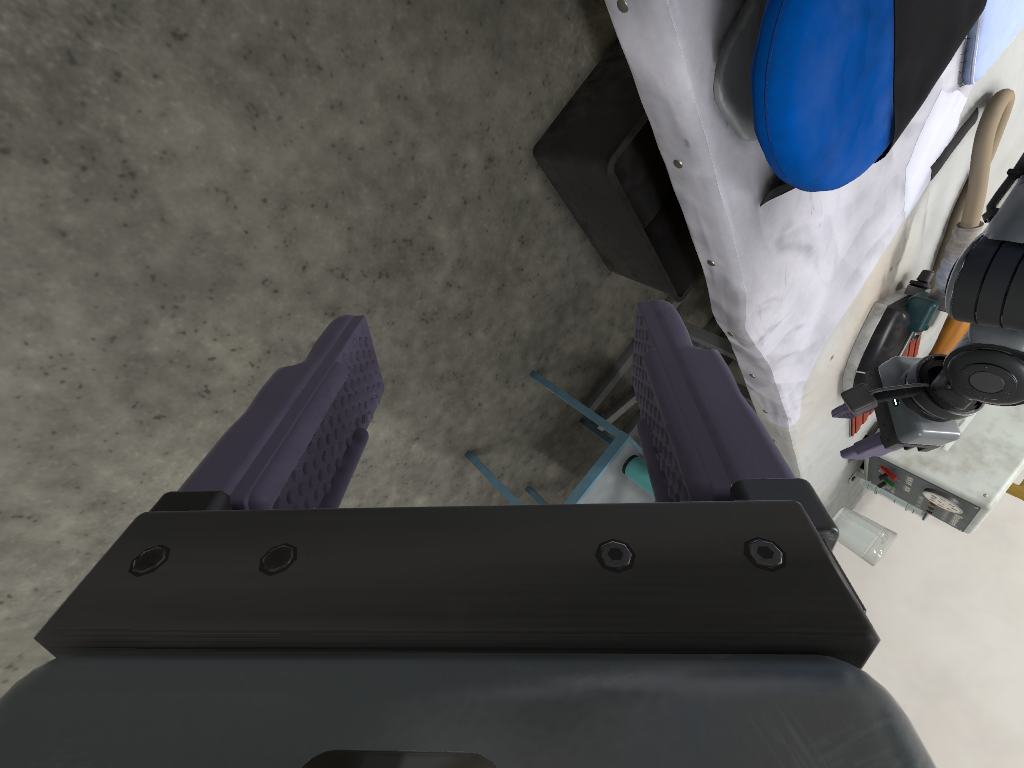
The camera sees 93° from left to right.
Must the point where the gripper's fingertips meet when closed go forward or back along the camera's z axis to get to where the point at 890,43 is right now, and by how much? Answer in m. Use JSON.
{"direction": "forward", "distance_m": 0.144}

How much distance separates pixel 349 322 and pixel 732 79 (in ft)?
1.195

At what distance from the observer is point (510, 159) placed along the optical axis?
3.914 ft

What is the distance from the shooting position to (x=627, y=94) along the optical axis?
1094mm

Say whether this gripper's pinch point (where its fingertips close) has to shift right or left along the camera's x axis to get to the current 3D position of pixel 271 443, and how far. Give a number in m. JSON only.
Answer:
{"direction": "left", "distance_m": 0.046}

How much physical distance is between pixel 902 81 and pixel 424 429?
1260 millimetres

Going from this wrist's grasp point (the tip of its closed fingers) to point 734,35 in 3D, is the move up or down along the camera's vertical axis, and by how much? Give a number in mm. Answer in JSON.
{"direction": "up", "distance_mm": 234}

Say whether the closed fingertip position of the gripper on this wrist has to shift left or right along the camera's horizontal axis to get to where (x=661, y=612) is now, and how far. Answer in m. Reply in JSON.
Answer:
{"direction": "right", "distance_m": 0.020}

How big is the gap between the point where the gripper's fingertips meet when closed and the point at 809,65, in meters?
0.254

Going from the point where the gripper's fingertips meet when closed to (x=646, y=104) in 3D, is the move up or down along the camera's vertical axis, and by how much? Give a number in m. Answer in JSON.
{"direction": "up", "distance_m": 0.218}

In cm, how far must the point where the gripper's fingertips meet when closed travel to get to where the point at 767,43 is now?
24.9

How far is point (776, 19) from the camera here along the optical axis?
0.256 meters

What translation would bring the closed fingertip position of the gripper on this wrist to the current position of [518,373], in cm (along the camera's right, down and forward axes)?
(2.4, -2.2, 140.0)

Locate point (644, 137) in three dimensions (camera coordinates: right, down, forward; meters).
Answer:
(0.384, -0.715, 1.412)

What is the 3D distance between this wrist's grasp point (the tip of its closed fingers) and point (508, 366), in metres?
1.360

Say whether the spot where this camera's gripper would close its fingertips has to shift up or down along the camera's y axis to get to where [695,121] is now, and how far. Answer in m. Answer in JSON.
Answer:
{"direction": "up", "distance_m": 0.191}

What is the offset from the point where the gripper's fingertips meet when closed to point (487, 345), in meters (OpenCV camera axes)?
(-0.069, -0.101, 1.269)

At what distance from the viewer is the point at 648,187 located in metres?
1.514

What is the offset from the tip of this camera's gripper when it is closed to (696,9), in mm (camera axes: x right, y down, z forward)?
(125, -236, 168)

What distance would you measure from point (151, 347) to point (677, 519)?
1.116m
